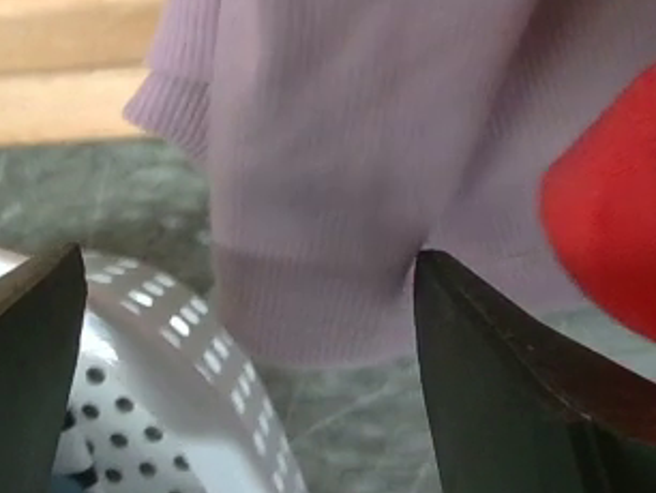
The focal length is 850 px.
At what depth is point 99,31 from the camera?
0.22 metres

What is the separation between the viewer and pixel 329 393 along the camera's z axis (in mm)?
247

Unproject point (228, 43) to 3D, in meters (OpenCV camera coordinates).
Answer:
(-0.014, -0.029, 0.118)

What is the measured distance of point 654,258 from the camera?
0.347 feet

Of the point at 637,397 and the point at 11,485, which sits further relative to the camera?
the point at 11,485

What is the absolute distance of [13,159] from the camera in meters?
0.24

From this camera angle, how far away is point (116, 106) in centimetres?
17.7

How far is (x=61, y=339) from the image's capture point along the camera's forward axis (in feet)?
0.43

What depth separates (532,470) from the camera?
83 millimetres

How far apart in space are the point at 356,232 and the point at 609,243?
4.4 cm

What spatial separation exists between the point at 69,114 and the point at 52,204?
0.238ft

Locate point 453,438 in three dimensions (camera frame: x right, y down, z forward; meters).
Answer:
(0.017, 0.026, 0.118)

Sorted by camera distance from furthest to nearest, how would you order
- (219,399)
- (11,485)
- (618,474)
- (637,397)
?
(219,399) → (11,485) → (637,397) → (618,474)

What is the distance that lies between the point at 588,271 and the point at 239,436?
0.08 metres

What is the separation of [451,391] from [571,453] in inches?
1.88

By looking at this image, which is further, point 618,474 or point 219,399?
point 219,399

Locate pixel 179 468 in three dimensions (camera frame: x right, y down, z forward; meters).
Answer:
(-0.044, 0.064, 0.249)

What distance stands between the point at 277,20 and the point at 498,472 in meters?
0.06

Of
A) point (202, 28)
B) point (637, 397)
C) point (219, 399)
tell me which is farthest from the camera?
point (219, 399)

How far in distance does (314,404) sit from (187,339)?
0.09 m

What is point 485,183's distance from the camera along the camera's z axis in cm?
14.4

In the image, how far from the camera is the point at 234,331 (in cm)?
16.2

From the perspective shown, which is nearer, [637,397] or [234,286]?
[637,397]
